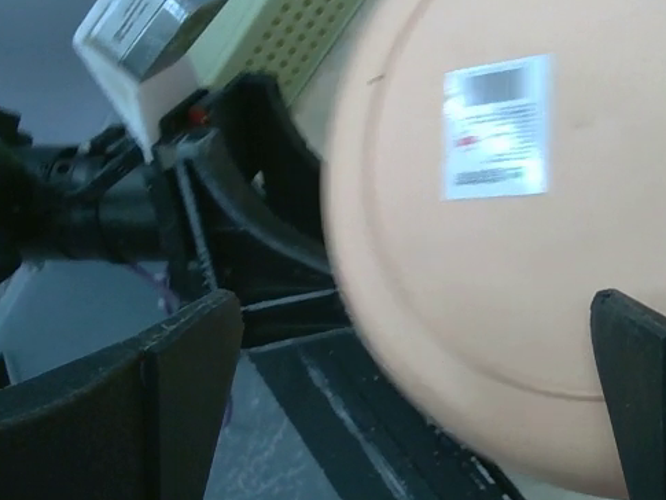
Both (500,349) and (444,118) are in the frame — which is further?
(444,118)

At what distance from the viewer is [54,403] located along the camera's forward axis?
3.31 inches

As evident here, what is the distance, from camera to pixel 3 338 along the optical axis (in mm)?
891

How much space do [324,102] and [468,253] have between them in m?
0.43

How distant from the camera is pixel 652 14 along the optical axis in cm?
14.7

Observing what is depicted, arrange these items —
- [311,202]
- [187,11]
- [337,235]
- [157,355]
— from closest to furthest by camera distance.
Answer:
[157,355]
[337,235]
[187,11]
[311,202]

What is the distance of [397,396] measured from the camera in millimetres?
467

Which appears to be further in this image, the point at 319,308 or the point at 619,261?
the point at 319,308

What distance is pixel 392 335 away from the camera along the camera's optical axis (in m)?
0.18

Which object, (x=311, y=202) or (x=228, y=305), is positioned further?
(x=311, y=202)

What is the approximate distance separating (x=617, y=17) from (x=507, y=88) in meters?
0.04

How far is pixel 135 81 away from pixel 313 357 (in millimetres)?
334

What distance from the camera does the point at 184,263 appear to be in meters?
0.26

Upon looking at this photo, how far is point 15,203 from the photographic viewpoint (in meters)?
0.27

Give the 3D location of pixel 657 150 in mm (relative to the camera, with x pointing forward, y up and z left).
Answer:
(140, 25, -82)

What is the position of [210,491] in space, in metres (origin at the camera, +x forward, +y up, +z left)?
(0.577, -0.223, 0.111)

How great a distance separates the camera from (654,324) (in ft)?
0.35

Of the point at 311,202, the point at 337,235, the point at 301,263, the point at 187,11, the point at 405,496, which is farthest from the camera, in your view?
the point at 405,496

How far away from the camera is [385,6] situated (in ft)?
0.68

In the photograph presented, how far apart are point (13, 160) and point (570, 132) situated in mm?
225

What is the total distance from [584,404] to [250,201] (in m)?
0.15

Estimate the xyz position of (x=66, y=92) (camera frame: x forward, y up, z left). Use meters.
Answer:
(0.764, 0.189, 0.315)

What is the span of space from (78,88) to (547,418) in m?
0.76
